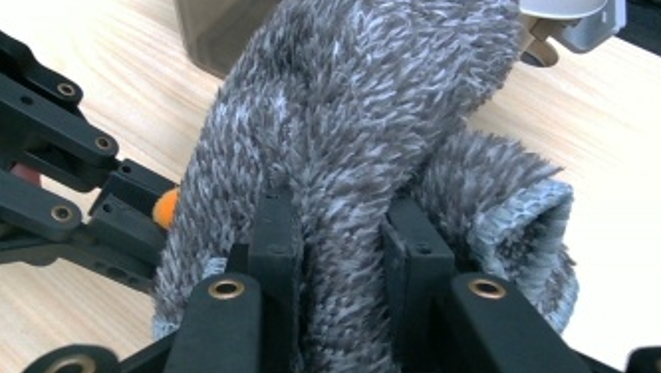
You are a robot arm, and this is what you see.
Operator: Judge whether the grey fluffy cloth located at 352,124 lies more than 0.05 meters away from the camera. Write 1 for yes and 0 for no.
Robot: 1
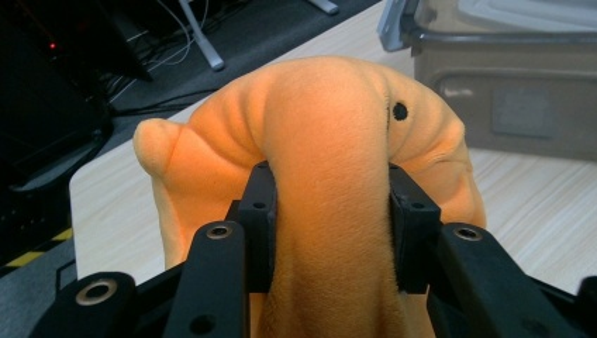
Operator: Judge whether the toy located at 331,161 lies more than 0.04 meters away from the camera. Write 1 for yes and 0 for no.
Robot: 1
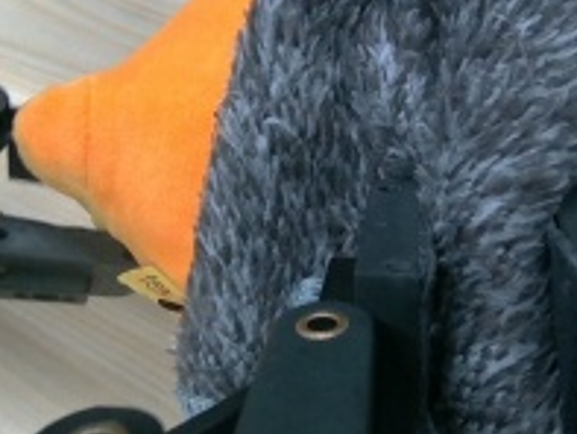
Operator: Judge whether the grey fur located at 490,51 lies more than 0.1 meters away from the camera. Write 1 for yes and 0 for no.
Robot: 0
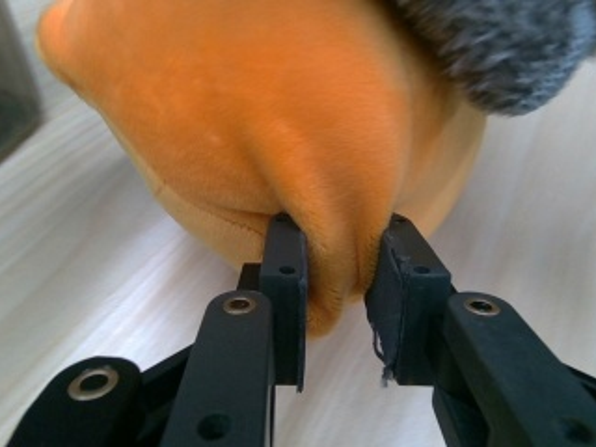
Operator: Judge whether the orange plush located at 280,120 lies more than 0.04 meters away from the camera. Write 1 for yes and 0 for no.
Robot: 1
